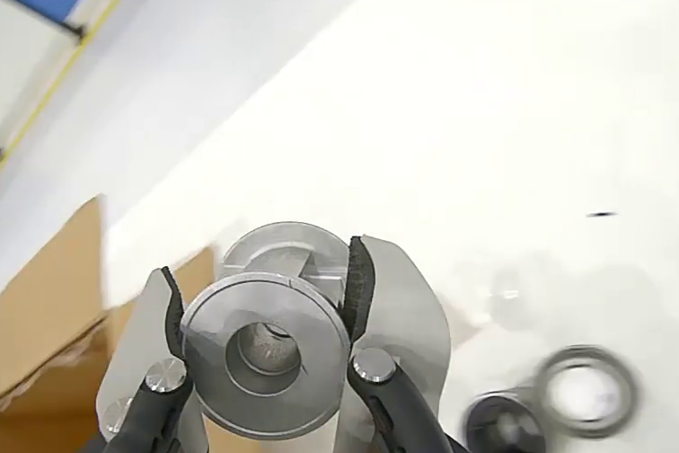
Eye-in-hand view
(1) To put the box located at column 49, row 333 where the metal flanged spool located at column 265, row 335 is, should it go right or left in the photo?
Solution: Right
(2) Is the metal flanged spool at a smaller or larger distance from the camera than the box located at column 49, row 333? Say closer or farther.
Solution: Closer
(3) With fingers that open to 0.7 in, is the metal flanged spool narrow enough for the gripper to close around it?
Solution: No
